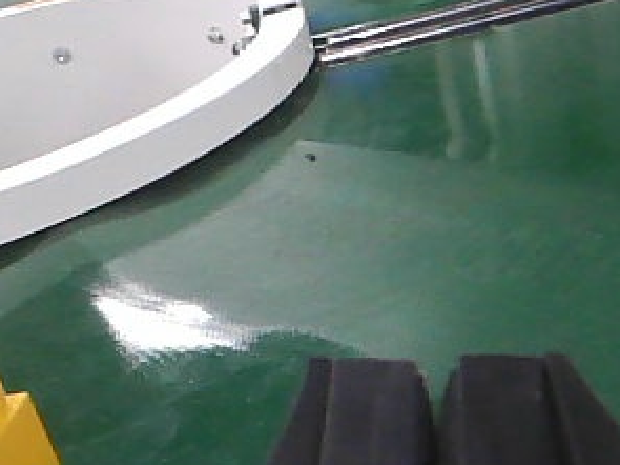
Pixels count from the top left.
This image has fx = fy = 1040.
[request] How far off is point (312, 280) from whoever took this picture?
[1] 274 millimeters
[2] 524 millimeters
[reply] 2
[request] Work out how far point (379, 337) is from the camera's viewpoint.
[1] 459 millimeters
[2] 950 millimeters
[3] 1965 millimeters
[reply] 1
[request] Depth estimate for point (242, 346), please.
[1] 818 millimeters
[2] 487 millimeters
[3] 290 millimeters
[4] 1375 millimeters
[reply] 2
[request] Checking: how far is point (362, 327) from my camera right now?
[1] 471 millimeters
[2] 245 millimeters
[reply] 1
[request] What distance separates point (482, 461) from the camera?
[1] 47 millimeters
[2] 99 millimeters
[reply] 2
